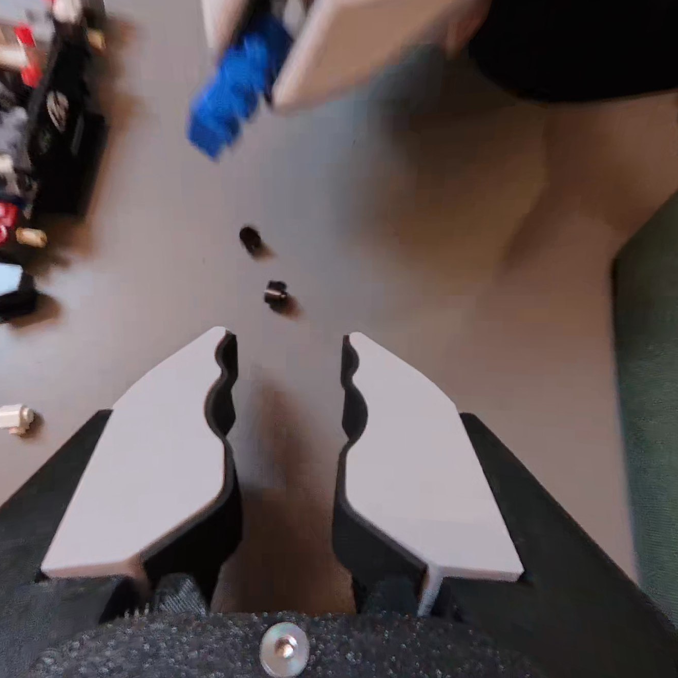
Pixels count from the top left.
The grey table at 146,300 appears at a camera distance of 6 inches.
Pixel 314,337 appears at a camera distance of 7 inches.
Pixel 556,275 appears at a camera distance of 8 inches.
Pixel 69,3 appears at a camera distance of 6 inches.
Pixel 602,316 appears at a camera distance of 8 inches.
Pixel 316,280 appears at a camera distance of 7 inches.
